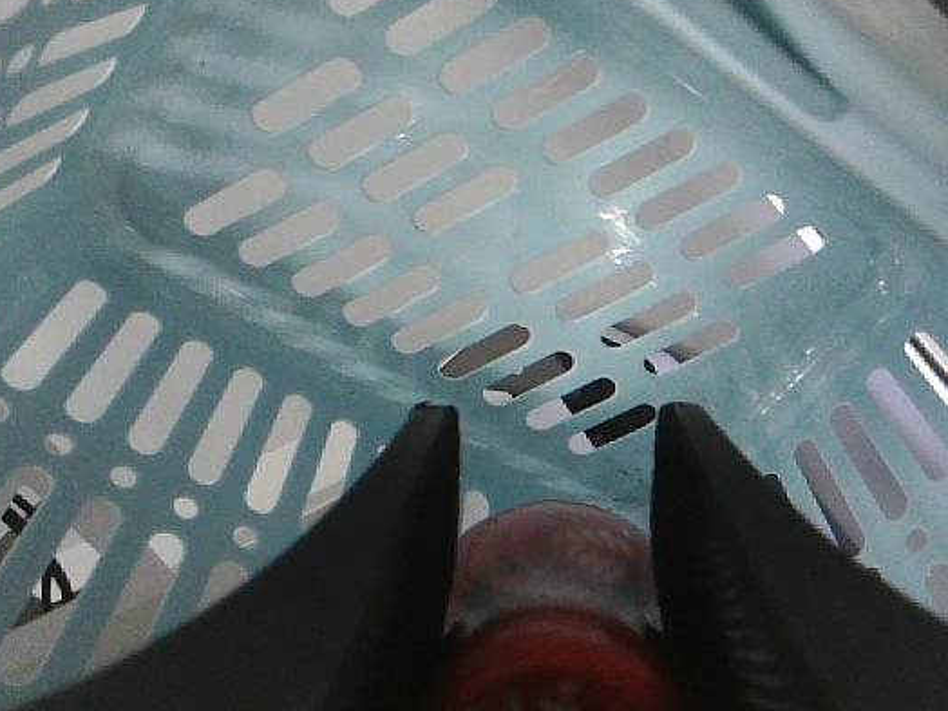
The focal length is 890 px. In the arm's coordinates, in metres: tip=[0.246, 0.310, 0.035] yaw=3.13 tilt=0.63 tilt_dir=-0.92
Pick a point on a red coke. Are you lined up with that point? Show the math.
Red coke: at (554, 654)
Going straight down, the gripper lands at: (562, 474)
Offset right in the picture ≈ 0.012 m
Offset up in the picture ≈ -0.013 m
Picture right, in the arm's axes = (cos(yaw), sin(yaw)) = (cos(3.13), sin(3.13)) = (-1.000, 0.012)
Picture up, in the arm's axes = (-sin(yaw), cos(yaw)) = (-0.012, -1.000)
Move = offset right · picture right + offset up · picture up = 0.012 · (-1.000, 0.012) + (-0.013) · (-0.012, -1.000) = (-0.012, 0.013) m
Goal = tip + move = (0.246, 0.310) + (-0.012, 0.013) = (0.234, 0.323) m
Distance to move = √((-0.012)² + 0.013²) = 0.018 m
Lined up (within 0.02 m)? 0.018 < 0.02, so yes
